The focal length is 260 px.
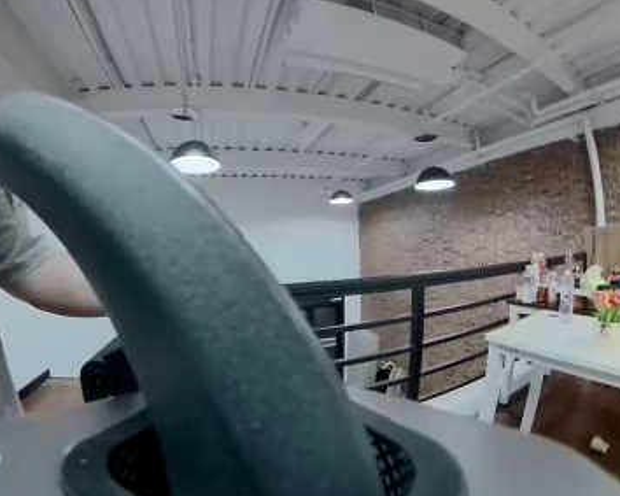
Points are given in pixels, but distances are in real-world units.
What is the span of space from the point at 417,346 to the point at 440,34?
2264mm

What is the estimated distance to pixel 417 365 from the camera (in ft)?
4.573

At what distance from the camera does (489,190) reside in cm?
381.5

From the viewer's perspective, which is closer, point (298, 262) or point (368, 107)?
point (368, 107)

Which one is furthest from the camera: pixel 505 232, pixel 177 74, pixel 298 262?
pixel 298 262

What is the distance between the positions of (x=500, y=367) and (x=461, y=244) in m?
3.906

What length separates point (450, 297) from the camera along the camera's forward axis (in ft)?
15.026

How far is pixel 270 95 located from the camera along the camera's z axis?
2731 mm

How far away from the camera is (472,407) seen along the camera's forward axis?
4.812ft

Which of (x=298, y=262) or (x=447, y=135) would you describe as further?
(x=298, y=262)

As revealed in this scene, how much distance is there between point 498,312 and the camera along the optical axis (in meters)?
3.714

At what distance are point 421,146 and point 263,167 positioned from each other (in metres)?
2.960

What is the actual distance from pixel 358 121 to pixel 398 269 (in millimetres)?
3699

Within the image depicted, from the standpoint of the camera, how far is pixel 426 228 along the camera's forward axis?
5.141 meters

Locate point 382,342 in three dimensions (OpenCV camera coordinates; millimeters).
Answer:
(1851, 2332, 6403)

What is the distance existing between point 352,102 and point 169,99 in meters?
2.138

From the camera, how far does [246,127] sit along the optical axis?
3640 mm

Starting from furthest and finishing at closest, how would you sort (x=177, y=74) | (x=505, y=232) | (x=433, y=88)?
(x=505, y=232)
(x=433, y=88)
(x=177, y=74)

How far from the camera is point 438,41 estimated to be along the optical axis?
66.36 inches

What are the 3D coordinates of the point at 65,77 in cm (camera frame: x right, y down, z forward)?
(-235.0, -176.3, 171.6)

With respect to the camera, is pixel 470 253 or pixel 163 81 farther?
pixel 470 253

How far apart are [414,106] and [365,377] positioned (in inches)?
240.33

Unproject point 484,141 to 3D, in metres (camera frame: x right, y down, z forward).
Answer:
(2.821, -1.696, 3.836)
